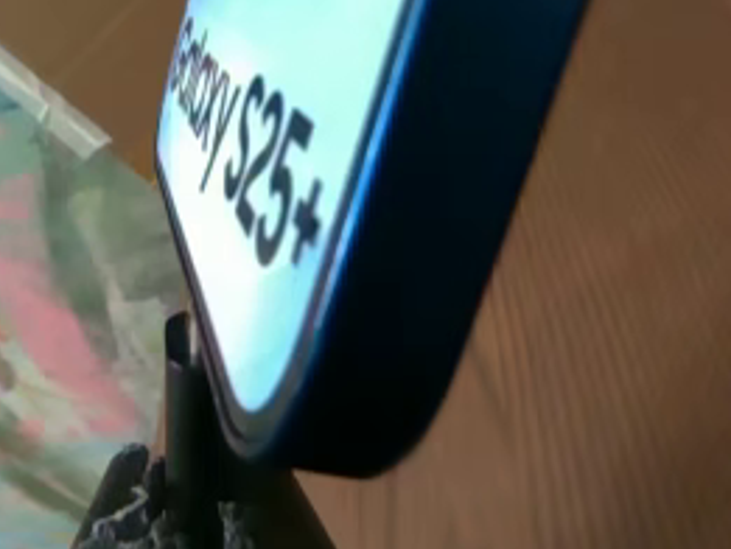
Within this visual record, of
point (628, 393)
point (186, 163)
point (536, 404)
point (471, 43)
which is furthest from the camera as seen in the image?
point (536, 404)

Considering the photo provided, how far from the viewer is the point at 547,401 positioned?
1.421 ft

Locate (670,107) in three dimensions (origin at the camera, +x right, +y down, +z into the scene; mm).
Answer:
(151, -86, 496)

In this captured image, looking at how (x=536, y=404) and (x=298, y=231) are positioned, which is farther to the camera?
(x=536, y=404)

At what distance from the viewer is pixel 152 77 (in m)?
0.799

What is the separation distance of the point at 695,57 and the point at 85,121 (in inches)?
21.44

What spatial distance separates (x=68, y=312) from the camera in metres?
0.990

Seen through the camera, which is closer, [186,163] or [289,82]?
[289,82]

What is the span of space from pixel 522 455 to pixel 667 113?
194 mm

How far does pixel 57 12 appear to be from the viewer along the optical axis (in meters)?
0.753

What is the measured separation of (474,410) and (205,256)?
0.402 metres

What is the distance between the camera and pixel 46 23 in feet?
2.488

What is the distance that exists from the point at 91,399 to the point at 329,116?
1.085 m

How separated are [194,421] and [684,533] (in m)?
0.305

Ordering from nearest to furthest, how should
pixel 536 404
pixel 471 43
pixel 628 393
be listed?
pixel 471 43 < pixel 628 393 < pixel 536 404

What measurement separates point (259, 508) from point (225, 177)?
3.3 cm

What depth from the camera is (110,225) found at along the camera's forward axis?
923 millimetres

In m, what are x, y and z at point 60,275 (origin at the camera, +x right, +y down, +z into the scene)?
(-0.333, 0.003, 0.959)

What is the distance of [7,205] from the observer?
900 millimetres

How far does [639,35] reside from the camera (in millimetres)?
548

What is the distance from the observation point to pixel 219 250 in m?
0.064

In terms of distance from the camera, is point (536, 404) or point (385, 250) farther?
point (536, 404)

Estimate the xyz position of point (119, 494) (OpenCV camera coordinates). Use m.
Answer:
(-0.024, 0.021, 0.086)
